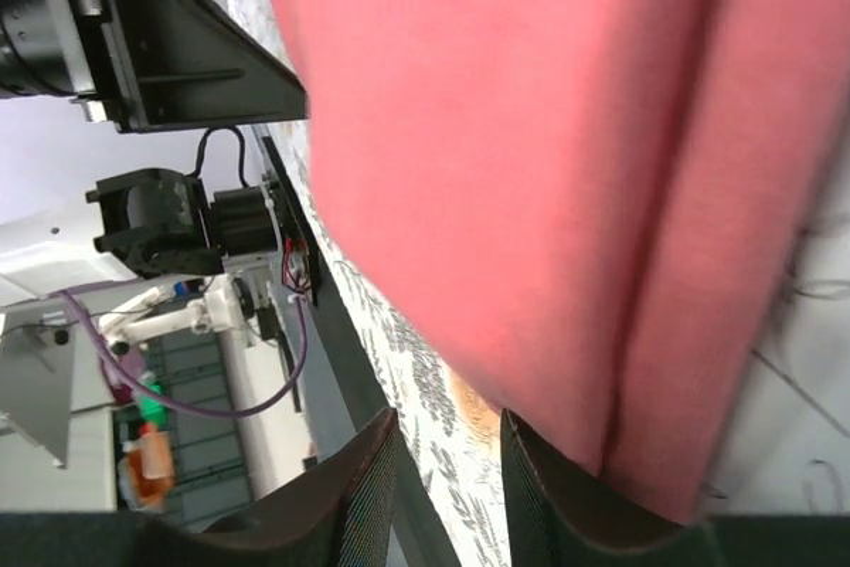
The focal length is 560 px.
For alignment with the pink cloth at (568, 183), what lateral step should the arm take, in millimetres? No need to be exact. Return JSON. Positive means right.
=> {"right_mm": 21}
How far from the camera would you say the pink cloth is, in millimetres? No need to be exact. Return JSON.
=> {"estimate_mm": 95}
